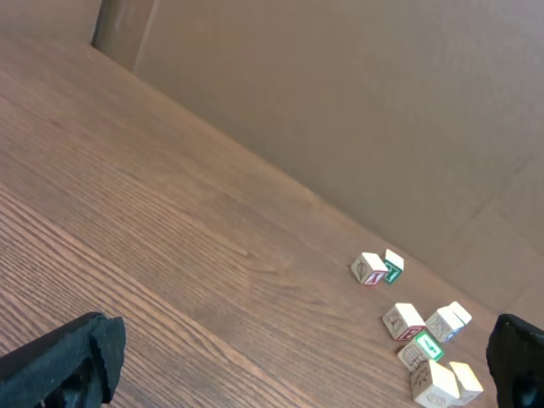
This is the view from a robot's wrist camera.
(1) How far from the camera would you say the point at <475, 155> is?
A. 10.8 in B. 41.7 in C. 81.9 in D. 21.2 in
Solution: D.
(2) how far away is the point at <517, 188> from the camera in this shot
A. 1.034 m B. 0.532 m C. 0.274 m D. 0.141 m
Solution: B.
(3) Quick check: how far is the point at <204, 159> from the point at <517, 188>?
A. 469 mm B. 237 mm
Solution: A.
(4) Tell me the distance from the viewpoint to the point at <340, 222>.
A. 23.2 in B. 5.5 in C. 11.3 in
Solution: A.
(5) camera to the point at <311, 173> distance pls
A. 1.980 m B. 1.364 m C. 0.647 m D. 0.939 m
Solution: C.
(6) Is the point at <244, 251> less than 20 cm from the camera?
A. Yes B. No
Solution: B.
